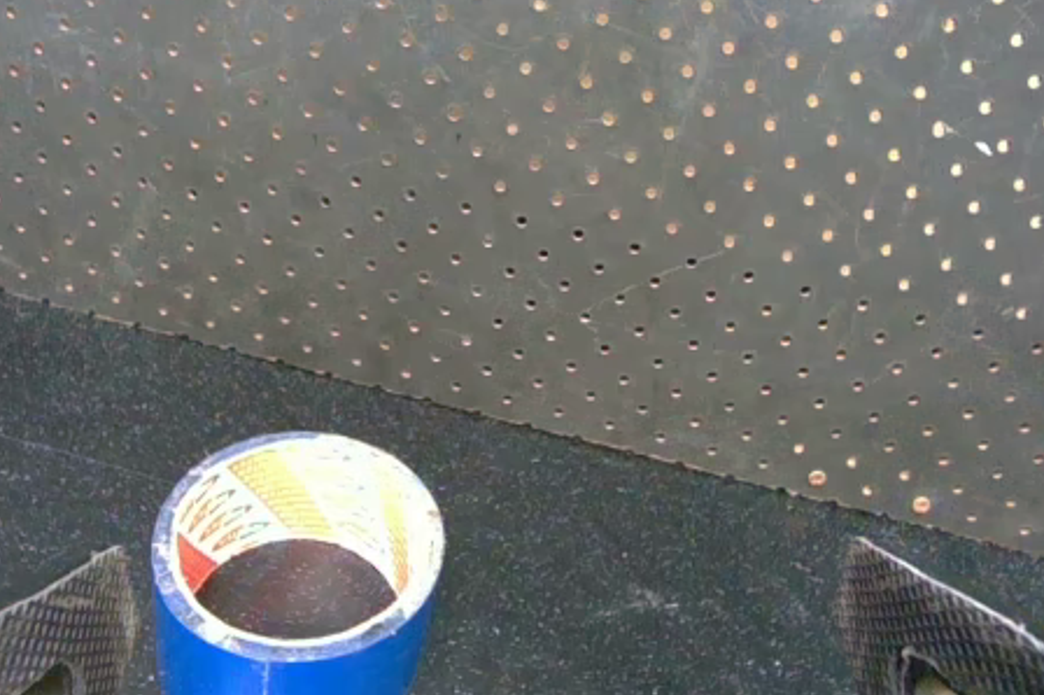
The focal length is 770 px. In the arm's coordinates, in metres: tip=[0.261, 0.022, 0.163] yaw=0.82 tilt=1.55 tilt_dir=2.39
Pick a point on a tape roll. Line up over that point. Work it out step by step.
Tape roll: at (301, 486)
Going straight down, the gripper lands: below the image
Gap right in the image ~ -0.048 m
Gap up in the image ~ 0.136 m
Image right, in the arm's axes = (cos(yaw), sin(yaw)) = (cos(0.82), sin(0.82)) = (0.682, 0.731)
Image up, in the arm's axes = (-sin(yaw), cos(yaw)) = (-0.731, 0.682)
Move = gap right * image right + gap up * image up = -0.048 * (0.682, 0.731) + 0.136 * (-0.731, 0.682) = (-0.132, 0.058) m
Goal = tip + move = (0.261, 0.022) + (-0.132, 0.058) = (0.129, 0.080) m
Length of the move = sqrt((-0.132)**2 + 0.058**2) = 0.144 m
Already lined up (within 0.02 m)? 0.144 >= 0.02, so no
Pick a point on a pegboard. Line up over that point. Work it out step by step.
Pegboard: at (758, 208)
Going straight down, the gripper lands: below the image
Gap right in the image ~ 0.113 m
Gap up in the image ~ 0.230 m
Image right, in the arm's axes = (cos(yaw), sin(yaw)) = (cos(0.82), sin(0.82)) = (0.682, 0.731)
Image up, in the arm's axes = (-sin(yaw), cos(yaw)) = (-0.731, 0.682)
Move = gap right * image right + gap up * image up = 0.113 * (0.682, 0.731) + 0.230 * (-0.731, 0.682) = (-0.091, 0.239) m
Goal = tip + move = (0.261, 0.022) + (-0.091, 0.239) = (0.170, 0.261) m
Length of the move = sqrt((-0.091)**2 + 0.239**2) = 0.256 m
Already lined up (within 0.02 m)? 0.256 >= 0.02, so no
